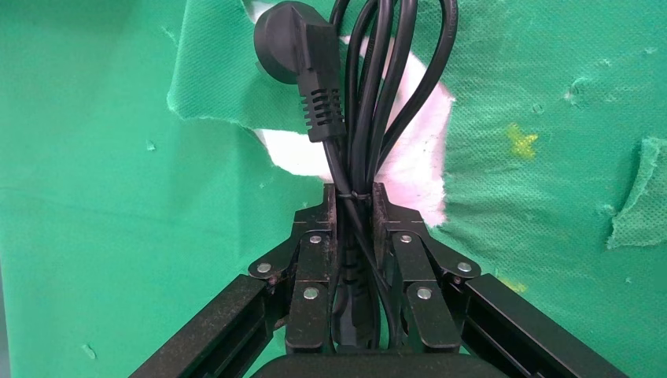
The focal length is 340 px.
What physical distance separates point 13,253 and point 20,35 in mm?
181

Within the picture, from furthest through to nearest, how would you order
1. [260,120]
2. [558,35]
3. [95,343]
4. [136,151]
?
[95,343], [136,151], [260,120], [558,35]

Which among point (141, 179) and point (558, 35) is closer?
point (558, 35)

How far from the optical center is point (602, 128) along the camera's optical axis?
0.448ft

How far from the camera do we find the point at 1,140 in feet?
0.91

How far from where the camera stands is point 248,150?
0.681 ft

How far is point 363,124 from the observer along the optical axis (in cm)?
14.5

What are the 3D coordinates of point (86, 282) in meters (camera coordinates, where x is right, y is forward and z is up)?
(-0.200, 0.274, -0.072)

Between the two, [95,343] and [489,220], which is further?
[95,343]

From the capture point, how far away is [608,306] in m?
0.15

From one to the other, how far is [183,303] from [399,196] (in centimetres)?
17.7

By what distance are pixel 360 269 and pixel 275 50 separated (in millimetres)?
101

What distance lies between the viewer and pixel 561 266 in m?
0.15

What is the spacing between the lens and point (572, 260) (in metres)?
0.15

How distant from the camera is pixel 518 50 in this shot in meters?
0.14

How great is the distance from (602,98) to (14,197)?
1.334 feet

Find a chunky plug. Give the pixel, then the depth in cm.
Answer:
(295, 41), 13.5 cm

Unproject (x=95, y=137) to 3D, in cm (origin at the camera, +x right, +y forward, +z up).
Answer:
(-17.3, 24.6, 4.0)
